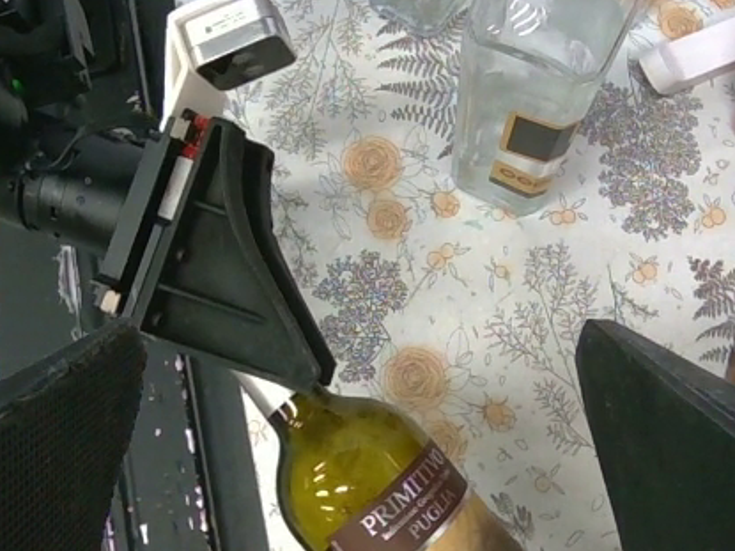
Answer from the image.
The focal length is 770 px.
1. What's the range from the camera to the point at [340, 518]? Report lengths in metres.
0.31 metres
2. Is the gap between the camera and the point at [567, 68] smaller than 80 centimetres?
yes
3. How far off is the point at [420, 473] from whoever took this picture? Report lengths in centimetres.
32 centimetres
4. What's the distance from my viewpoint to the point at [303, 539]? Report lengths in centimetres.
33 centimetres
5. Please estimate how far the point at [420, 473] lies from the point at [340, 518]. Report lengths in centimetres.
4 centimetres
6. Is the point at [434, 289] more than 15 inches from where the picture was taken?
yes
